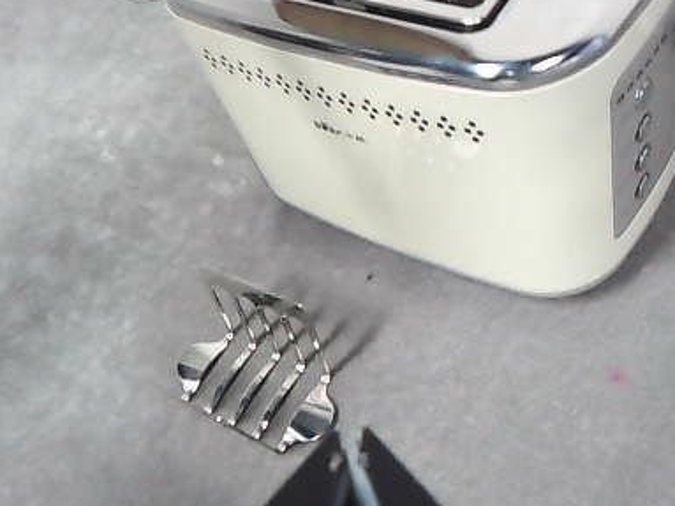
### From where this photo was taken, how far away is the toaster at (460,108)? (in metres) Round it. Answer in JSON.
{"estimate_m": 0.34}

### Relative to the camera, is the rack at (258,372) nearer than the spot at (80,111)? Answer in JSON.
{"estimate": true}

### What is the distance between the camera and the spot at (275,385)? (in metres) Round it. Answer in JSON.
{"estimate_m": 0.47}

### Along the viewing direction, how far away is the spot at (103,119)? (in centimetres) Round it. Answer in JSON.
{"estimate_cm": 68}

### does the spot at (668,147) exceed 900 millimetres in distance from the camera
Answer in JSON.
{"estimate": false}

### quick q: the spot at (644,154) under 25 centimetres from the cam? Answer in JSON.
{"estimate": false}

